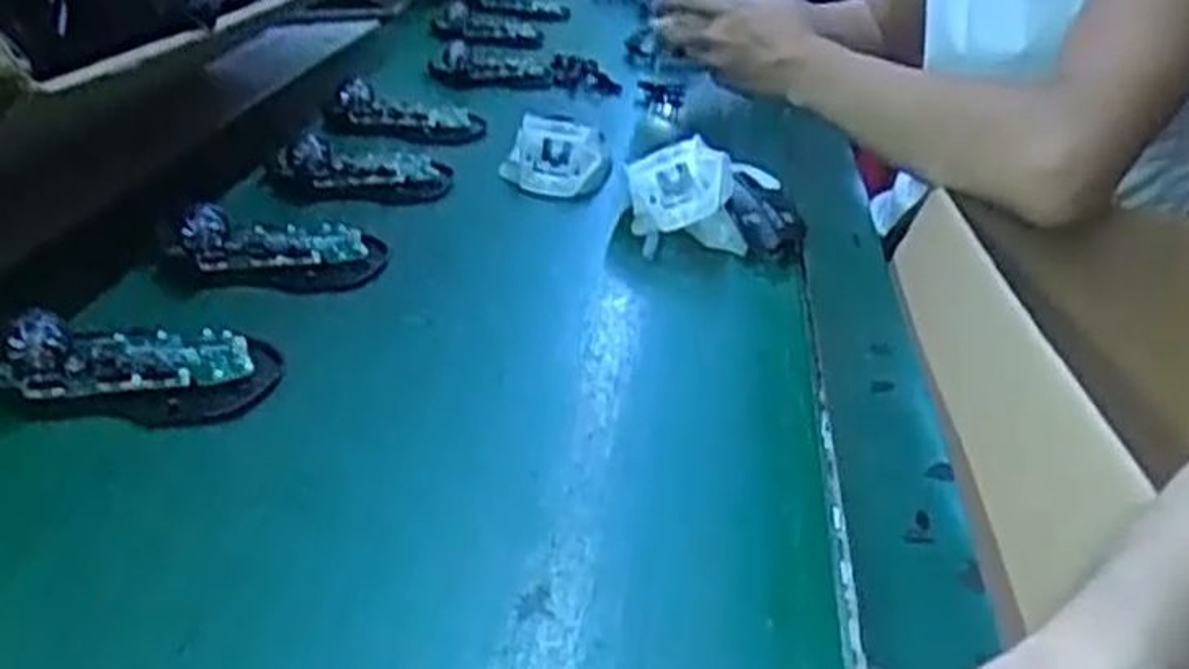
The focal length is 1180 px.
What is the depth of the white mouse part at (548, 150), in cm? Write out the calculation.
Opposite edges: (498, 166), (611, 166)
Real size ≈ 7.5 cm
Size in the image = 611 − 498 = 113 px
Depth = focal length × real size / size in the image = 1180 × 7.5 / 113 = 78.3 cm
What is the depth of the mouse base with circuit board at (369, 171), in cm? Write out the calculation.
Opposite edges: (264, 168), (452, 170)
Real size ≈ 11.6 cm
Size in the image = √((452 − 264)² + (170 − 168)²) = 188 px
Depth = focal length × real size / size in the image = 1180 × 11.6 / 188 = 72.8 cm
